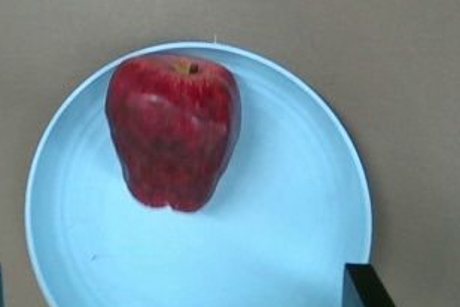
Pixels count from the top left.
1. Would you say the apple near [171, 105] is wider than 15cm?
Nope
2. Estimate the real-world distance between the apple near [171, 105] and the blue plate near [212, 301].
About 14.1cm
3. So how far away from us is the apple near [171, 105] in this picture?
About 27.2cm
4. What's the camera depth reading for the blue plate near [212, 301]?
About 34.2cm
